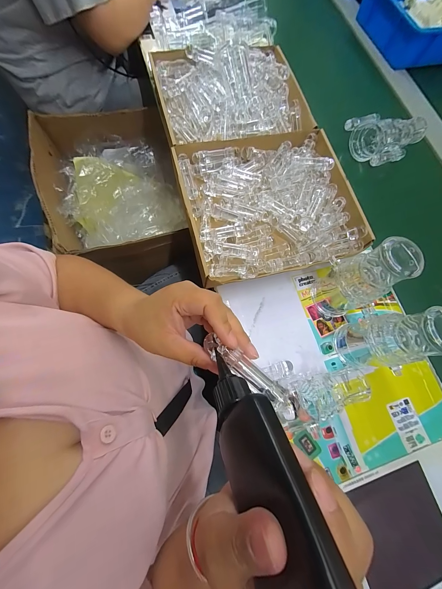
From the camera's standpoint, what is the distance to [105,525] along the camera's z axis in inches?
7.63

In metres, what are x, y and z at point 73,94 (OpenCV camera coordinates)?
(-0.411, -0.559, 0.686)

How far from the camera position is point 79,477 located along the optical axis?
0.644 ft

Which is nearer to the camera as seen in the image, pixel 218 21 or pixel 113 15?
pixel 113 15

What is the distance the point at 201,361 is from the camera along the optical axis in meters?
0.21

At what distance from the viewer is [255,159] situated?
47.9cm

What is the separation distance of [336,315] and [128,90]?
2.887 ft

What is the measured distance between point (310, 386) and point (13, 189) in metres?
1.74

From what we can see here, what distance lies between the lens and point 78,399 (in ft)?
0.72

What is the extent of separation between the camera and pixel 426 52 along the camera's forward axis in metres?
0.67

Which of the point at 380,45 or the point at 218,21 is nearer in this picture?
the point at 218,21

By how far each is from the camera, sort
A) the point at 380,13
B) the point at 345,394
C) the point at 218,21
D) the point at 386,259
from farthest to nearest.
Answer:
1. the point at 380,13
2. the point at 218,21
3. the point at 345,394
4. the point at 386,259

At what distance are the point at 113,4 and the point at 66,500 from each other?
876mm

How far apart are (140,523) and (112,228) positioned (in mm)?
683

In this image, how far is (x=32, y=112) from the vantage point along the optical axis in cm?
64.2

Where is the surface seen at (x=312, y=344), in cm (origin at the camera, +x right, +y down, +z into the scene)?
(16.3, 8.9, 42.1)

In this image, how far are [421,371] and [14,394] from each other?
0.56m

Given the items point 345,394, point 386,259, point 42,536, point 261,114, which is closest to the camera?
point 42,536

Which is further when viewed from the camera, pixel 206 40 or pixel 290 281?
pixel 206 40

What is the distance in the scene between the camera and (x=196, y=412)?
43.5 centimetres

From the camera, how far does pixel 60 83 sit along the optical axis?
0.66m

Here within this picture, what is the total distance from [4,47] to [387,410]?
1138mm

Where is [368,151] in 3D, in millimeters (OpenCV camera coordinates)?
(349, -336, 564)
